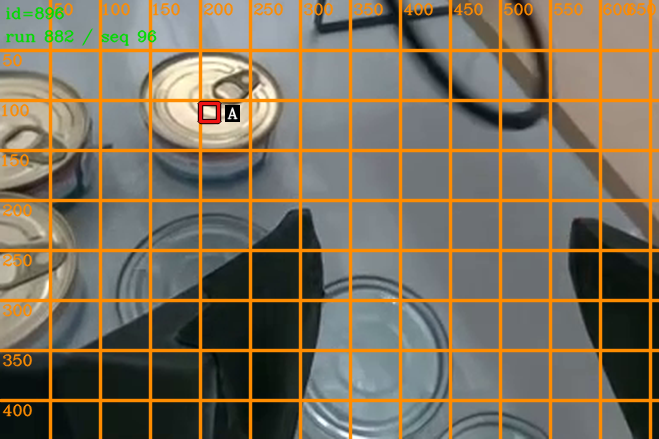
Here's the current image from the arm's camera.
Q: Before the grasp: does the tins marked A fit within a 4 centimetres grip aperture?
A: nope
